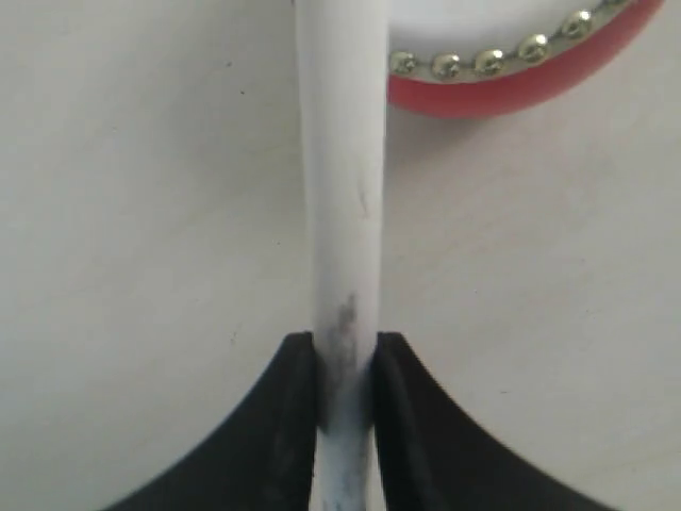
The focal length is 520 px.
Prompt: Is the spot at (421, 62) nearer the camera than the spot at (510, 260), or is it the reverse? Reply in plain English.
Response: Looking at the spot at (421, 62) and the spot at (510, 260), what sits nearer the lens is the spot at (421, 62).

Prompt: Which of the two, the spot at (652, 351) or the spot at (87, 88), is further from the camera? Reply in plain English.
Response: Out of the spot at (652, 351) and the spot at (87, 88), the one further from the camera is the spot at (87, 88).

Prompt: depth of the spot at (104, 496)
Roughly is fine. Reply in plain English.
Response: Measured from the camera, the spot at (104, 496) is 353 mm away.

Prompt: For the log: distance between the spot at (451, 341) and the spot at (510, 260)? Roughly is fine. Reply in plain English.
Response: The spot at (451, 341) and the spot at (510, 260) are 51 mm apart.

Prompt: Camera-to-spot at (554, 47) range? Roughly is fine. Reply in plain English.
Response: The z-distance from the camera to the spot at (554, 47) is 145 mm.

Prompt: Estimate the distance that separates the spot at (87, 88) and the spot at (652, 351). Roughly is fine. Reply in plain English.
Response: The segment joining the spot at (87, 88) and the spot at (652, 351) has a length of 329 mm.

